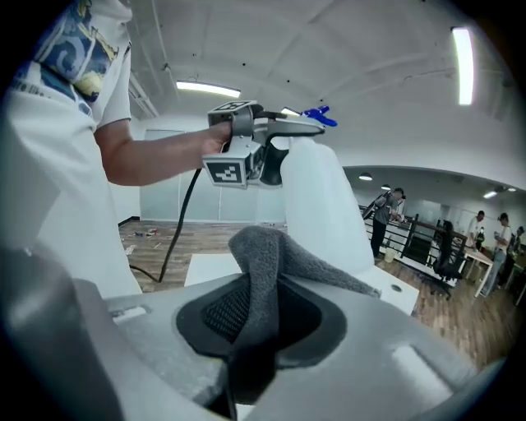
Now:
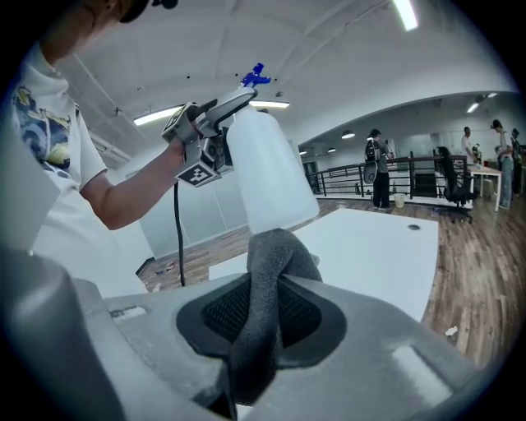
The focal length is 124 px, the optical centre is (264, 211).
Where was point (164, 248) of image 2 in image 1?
[152, 213]
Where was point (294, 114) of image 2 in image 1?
[324, 139]
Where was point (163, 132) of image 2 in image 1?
[213, 112]
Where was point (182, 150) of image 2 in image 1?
[226, 140]
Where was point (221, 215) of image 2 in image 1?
[219, 204]
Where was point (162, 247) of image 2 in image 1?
[150, 211]
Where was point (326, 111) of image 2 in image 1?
[355, 148]
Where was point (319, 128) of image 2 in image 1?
[342, 161]
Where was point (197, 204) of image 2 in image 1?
[201, 184]
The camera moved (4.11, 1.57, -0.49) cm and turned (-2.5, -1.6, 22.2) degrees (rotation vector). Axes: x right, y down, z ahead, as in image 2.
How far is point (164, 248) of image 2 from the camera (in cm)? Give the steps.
Match in image 1: (152, 213)
Lens distortion: too large to triangulate
Depth: about 267.9 cm
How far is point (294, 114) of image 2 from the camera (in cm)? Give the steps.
Match in image 1: (324, 139)
Lens distortion: too large to triangulate
Depth: about 354.0 cm
